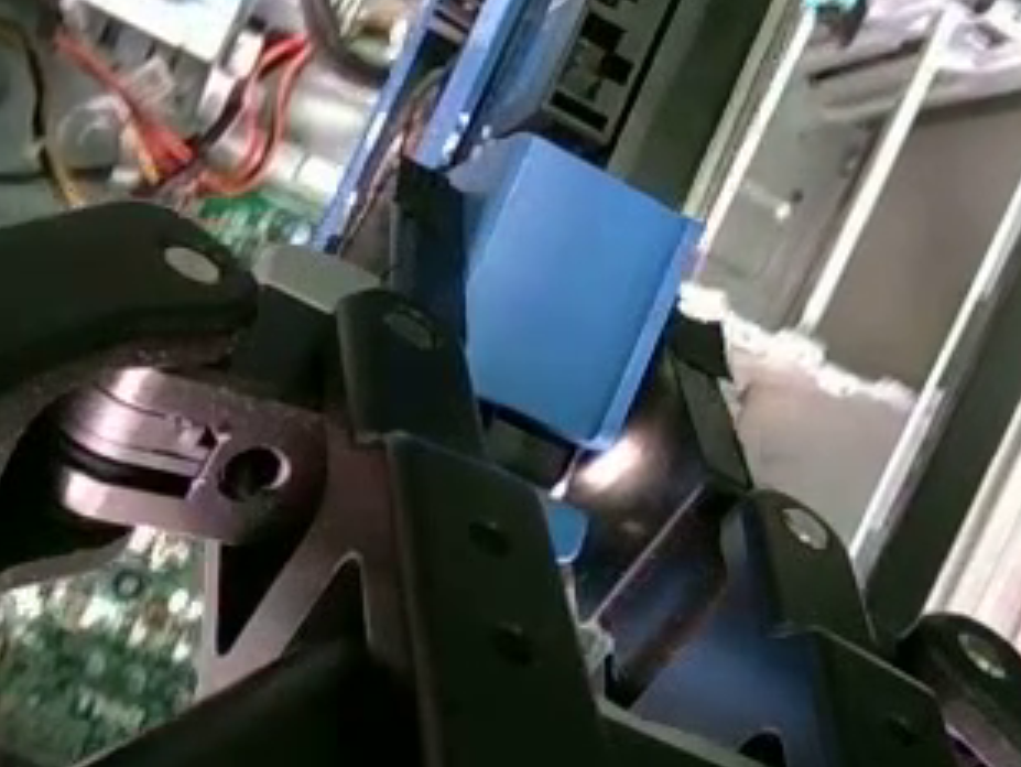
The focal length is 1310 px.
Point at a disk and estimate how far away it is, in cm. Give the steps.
Pixel: (560, 292)
Edge pixels: (466, 246), (655, 347)
Size in pixels = √((655 − 466)² + (347 − 246)²) = 214 px
Physical size ≈ 2.2 cm
Depth = focal length × physical size / size in pixels = 1310 × 2.2 / 214 = 13.5 cm
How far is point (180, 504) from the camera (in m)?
0.108
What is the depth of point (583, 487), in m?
0.141
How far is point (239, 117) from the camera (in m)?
0.472
